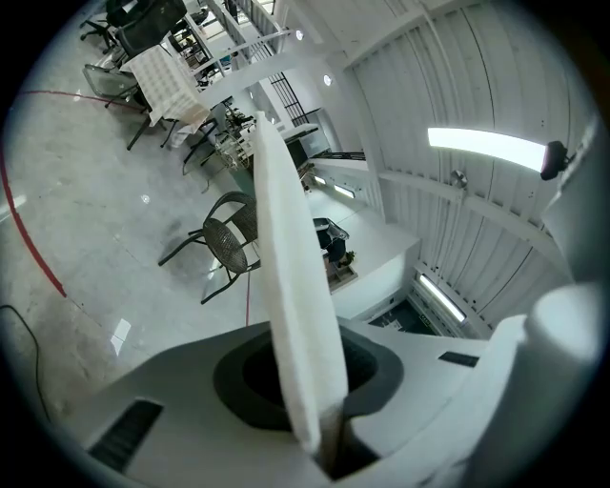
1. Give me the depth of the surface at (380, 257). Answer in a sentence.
Judging by eye, the surface at (380, 257) is 2.41 m from the camera.
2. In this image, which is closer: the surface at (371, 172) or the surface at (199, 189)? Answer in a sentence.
Measured from the camera, the closer of the surface at (371, 172) and the surface at (199, 189) is the surface at (199, 189).
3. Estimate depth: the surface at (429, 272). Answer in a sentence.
The surface at (429, 272) appears at a camera distance of 2.35 m.
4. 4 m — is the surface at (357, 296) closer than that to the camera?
Yes.
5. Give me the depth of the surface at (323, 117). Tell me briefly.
The depth of the surface at (323, 117) is 5.19 m.
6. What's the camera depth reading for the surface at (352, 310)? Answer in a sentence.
The surface at (352, 310) has a depth from the camera of 2.85 m.
